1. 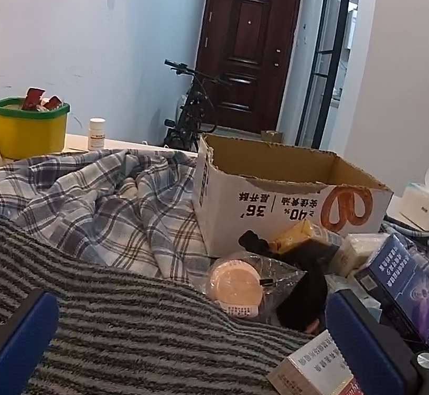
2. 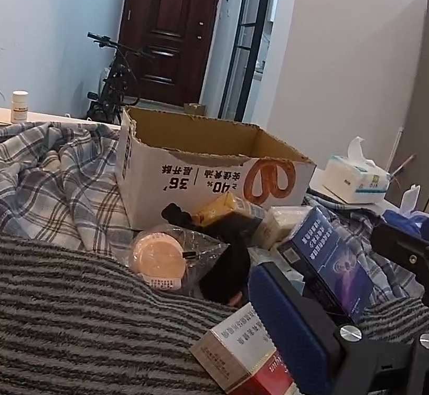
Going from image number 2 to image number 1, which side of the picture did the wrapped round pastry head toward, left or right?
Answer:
Right.
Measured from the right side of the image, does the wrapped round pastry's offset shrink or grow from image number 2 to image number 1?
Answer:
Shrink.
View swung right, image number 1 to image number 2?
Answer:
Yes.
